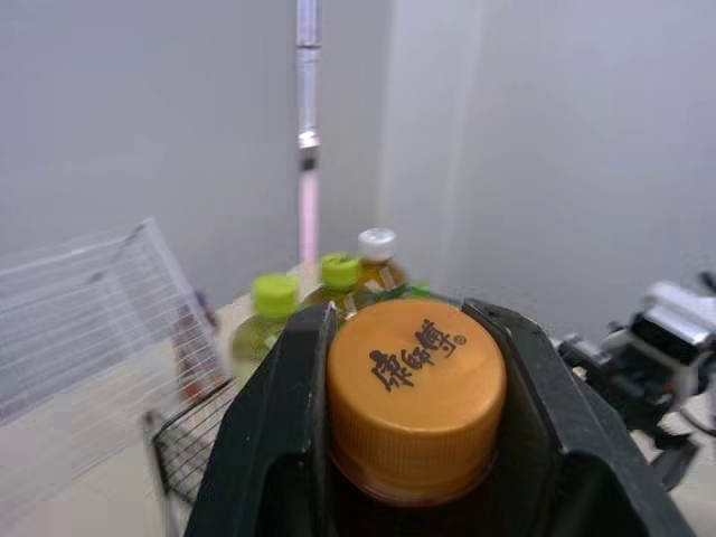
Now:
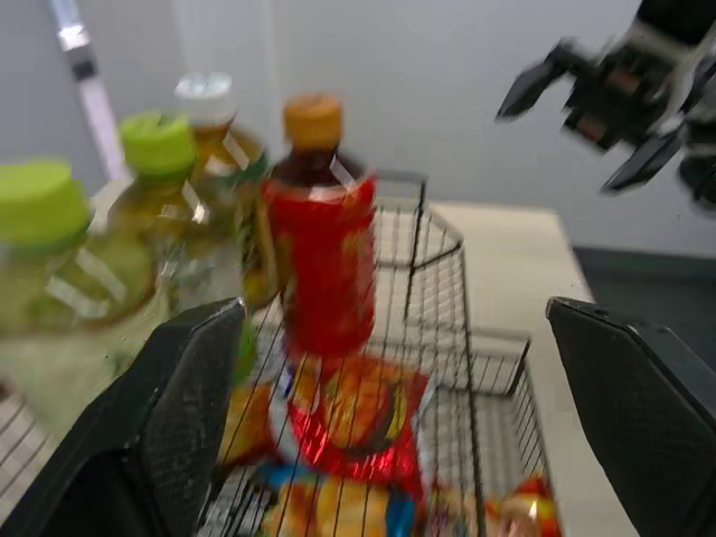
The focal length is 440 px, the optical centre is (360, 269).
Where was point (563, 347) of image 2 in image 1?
on the gripper
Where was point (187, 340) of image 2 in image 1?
on the gripper
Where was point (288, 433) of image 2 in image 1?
hidden
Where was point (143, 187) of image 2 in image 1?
[324, 292]
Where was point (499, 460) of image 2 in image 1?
out of view
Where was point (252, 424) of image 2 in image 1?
hidden
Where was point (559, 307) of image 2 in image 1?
on the gripper
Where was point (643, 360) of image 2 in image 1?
on the gripper
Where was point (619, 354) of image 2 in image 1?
on the gripper
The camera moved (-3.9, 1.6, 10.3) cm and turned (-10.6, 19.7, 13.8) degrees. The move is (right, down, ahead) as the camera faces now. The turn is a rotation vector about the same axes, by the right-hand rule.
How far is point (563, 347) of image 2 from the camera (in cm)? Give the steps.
Same point in image 1: it moves with the camera, so can't triangulate
Depth ≈ 9.7 cm
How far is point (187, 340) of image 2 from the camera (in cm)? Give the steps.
Same point in image 1: it moves with the camera, so can't triangulate
Depth ≈ 7.1 cm
